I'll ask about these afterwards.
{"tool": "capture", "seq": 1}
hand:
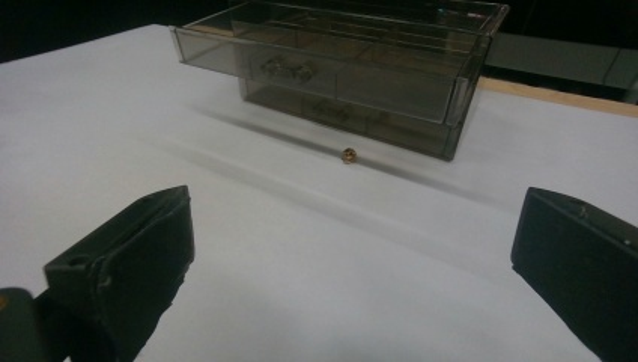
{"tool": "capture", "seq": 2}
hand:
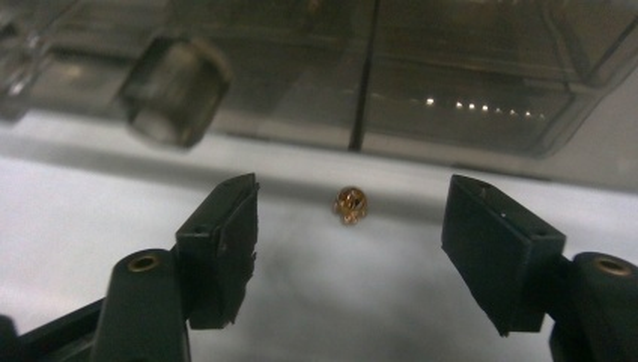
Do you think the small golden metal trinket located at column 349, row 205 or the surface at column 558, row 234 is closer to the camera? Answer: The surface at column 558, row 234.
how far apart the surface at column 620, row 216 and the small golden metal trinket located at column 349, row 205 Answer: 10.7 centimetres.
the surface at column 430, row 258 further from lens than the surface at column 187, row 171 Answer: No.
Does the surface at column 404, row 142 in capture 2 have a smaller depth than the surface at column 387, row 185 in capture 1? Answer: Yes.
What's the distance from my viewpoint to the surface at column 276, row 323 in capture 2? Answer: 10.4 centimetres.
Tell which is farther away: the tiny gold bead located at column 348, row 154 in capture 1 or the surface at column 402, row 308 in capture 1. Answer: The tiny gold bead located at column 348, row 154 in capture 1.
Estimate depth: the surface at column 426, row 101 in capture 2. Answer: 13.6 centimetres.
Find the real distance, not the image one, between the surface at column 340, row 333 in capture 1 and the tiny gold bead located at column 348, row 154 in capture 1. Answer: 15.3 centimetres.
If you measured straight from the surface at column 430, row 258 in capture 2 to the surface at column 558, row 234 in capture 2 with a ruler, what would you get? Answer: 5.5 centimetres.
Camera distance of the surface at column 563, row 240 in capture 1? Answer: 7.4 centimetres.
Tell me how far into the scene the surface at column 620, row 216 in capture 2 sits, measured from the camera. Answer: 12.7 centimetres.
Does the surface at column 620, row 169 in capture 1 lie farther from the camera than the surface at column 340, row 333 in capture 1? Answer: Yes.
